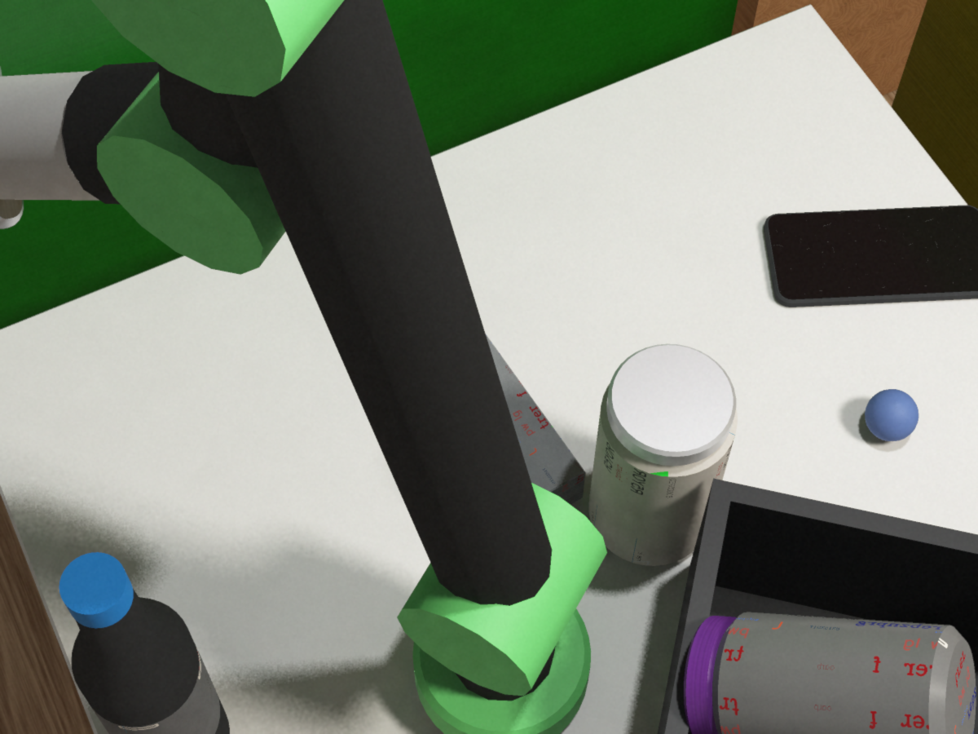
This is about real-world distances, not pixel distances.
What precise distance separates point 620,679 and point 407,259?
1.445 feet

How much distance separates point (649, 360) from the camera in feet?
2.94

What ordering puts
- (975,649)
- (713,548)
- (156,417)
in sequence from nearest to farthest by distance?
1. (713,548)
2. (975,649)
3. (156,417)

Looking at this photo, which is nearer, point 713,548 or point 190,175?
point 190,175

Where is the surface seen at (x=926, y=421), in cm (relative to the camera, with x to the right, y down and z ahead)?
(27.6, 3.4, 104.4)

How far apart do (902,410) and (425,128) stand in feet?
1.51

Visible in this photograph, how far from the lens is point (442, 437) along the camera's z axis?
681 millimetres

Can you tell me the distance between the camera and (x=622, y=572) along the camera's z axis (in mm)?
993

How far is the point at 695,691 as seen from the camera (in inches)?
32.12

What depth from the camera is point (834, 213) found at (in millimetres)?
1112

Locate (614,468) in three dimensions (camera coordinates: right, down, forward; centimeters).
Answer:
(6.9, 5.6, 90.6)

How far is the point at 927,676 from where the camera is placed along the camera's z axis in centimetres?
76.2

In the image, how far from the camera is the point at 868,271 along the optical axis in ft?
3.57

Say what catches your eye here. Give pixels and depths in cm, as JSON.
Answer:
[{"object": "jar", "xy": [660, 452], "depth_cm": 86.8}, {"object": "ball", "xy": [892, 415], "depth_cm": 101.1}]

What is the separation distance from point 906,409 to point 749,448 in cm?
9.9

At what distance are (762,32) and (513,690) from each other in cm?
57.7

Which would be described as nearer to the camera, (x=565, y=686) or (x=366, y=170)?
(x=366, y=170)

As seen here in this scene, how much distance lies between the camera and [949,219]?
1.11m
